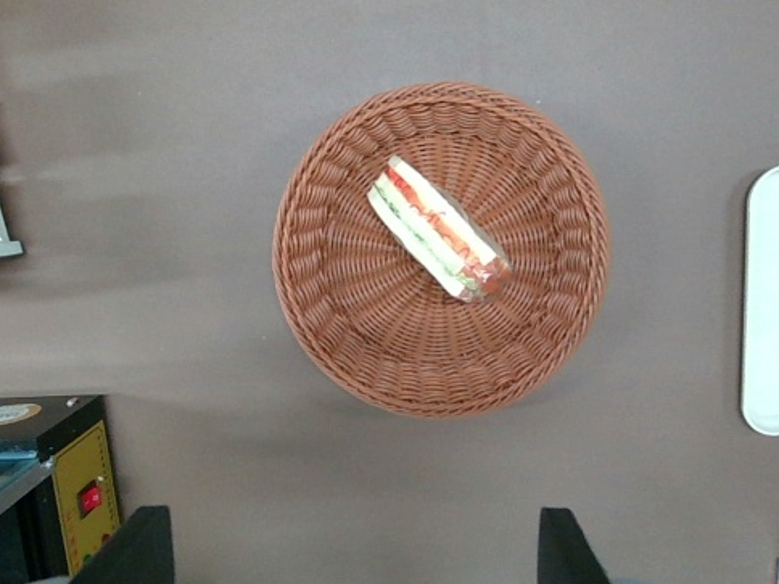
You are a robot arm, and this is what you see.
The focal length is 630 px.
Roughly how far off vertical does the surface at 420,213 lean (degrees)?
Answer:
47
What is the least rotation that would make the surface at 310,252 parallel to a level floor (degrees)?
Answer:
53
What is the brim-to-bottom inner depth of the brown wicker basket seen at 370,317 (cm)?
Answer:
4.5
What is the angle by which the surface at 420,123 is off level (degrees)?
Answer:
56
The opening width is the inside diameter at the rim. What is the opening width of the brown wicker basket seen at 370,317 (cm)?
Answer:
27.4
